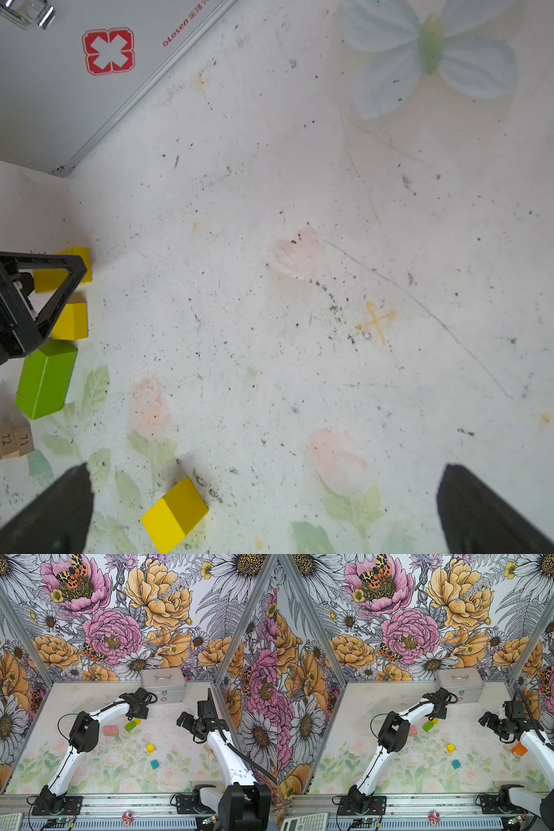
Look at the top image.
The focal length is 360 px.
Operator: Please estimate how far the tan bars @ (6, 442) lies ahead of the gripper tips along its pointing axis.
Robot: Approx. 7.3 in.
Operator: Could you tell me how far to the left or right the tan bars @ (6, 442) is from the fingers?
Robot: Looks like 9.8 in left.
